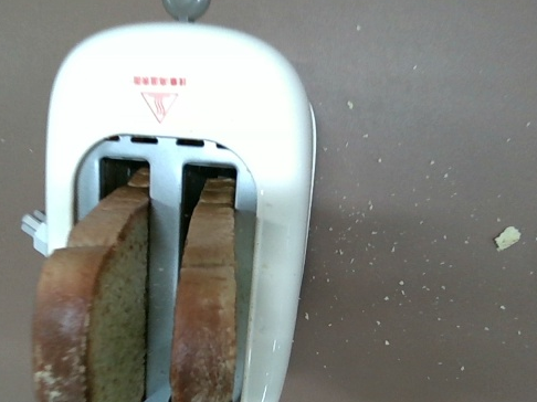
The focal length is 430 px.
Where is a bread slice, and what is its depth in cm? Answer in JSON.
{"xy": [202, 366], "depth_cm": 12.0}
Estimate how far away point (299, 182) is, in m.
0.195
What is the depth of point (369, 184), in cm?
33.8
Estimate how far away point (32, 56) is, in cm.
36.4
